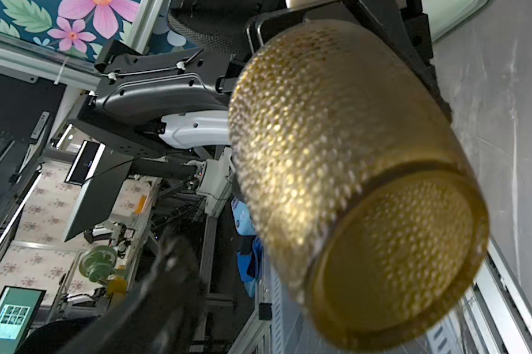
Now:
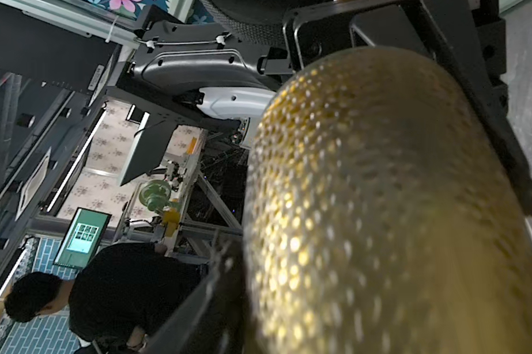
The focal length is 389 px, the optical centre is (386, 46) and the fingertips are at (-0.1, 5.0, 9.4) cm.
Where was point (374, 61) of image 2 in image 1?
[325, 21]
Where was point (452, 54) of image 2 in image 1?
[387, 35]
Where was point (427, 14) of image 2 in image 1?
[363, 6]
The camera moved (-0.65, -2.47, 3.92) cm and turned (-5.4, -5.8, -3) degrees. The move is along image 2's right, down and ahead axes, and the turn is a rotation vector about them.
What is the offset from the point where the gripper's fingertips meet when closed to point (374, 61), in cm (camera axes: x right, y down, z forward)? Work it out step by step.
Match in image 1: (325, 21)
Lens distortion: small
Corrected for the turn = (325, 21) rotated by (5.4, 5.8, 3) degrees = (367, -18)
Disparity in y = -18 − 61 = -79 px
Pixels from centre = -18 − 46 = -64 px
Depth = (focal length × move down − pixels from centre × move ahead) / disparity = (389 × (-2.47) − (-64) × 3.92) / (-79) = (-960.83 − (-250.88)) / (-79) = -709.95 / (-79) = 9.0 cm
Right of the camera = (x − centre x) × depth / focal length = (374 − 386) × 9.0 / 389 = -0.3 cm
Down from the camera = (y − centre y) × depth / focal length = (61 − 46) × 9.0 / 389 = 0.3 cm
Offset = (right, down, depth) − fingertips = (-0.3, 0.3, 9.0) − (-0.1, 5.0, 9.4) = (-0.2, -4.7, -0.4) cm
Between the fingers? no
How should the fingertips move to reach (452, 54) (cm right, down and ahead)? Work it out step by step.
Match in image 1: (387, 35)
Lens distortion: small
Corrected for the turn = (387, 35) rotated by (5.4, 5.8, 3) degrees = (428, -1)
Disparity in y = -1 − 54 = -55 px
Pixels from centre = -1 − 46 = -47 px
Depth = (focal length × move down − pixels from centre × move ahead) / disparity = (389 × (-2.47) − (-47) × 3.92) / (-55) = (-960.83 − (-184.24)) / (-55) = -776.59 / (-55) = 14.1 cm
Right of the camera = (x − centre x) × depth / focal length = (452 − 386) × 14.1 / 389 = 2.4 cm
Down from the camera = (y − centre y) × depth / focal length = (54 − 46) × 14.1 / 389 = 0.3 cm
Offset = (right, down, depth) − fingertips = (2.4, 0.3, 14.1) − (-0.1, 5.0, 9.4) = (2.5, -4.7, 4.7) cm
Between the fingers? no
